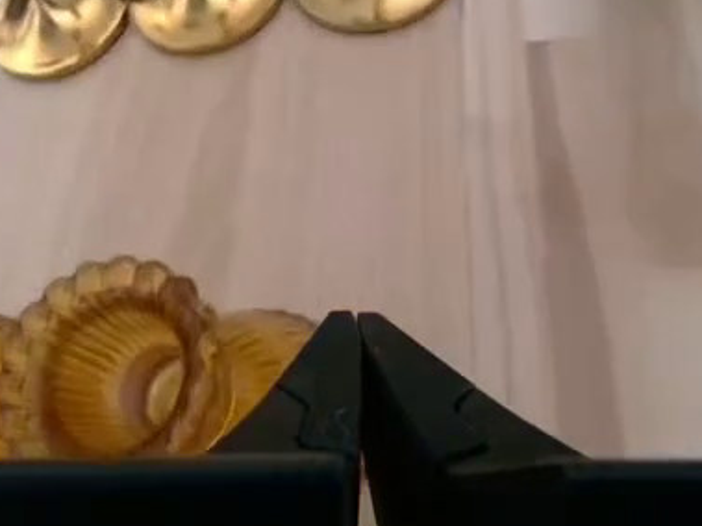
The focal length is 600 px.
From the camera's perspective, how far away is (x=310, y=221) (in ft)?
0.644

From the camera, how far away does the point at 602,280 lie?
0.326m

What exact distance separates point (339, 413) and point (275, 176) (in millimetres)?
145

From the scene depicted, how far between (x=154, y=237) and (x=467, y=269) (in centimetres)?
10.4

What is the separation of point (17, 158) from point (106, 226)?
0.054 metres

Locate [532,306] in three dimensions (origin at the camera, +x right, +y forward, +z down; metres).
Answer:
(0.095, 0.325, 0.023)

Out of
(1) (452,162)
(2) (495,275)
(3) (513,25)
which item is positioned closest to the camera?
(1) (452,162)

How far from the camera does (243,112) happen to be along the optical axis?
216 mm

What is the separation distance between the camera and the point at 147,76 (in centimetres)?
22.8

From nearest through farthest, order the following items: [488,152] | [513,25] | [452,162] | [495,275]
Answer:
[452,162] → [495,275] → [488,152] → [513,25]

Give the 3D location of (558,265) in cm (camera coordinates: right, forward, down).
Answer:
(11.0, 33.1, 0.1)

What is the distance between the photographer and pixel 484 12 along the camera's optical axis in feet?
1.315

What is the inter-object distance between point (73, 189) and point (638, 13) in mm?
354

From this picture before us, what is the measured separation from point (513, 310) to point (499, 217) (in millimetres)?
55

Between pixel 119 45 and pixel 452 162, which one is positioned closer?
pixel 452 162

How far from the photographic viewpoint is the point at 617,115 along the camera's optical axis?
1.179 feet

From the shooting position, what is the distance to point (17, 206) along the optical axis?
0.213 meters

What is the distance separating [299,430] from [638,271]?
11.95 inches

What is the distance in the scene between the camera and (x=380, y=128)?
0.206 metres

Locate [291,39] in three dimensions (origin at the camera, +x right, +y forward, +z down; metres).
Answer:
(-0.023, 0.225, -0.085)

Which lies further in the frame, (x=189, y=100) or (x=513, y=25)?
(x=513, y=25)

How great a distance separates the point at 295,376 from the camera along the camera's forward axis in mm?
79
